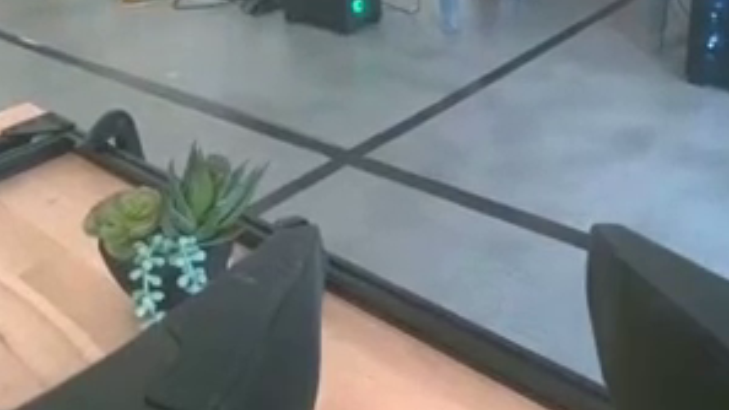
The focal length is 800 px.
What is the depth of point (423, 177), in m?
2.484
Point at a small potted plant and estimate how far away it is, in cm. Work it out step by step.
Position in the image: (165, 232)
Edge pixels: (110, 271), (256, 185)
Apparent size = √((256 - 110)² + (271 - 185)²) = 169 px
True size ≈ 12.2 cm
Depth = focal length · true size / apparent size = 800 · 12.2 / 169 = 57.8 cm
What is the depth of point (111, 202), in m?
0.599
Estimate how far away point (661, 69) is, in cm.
305.4
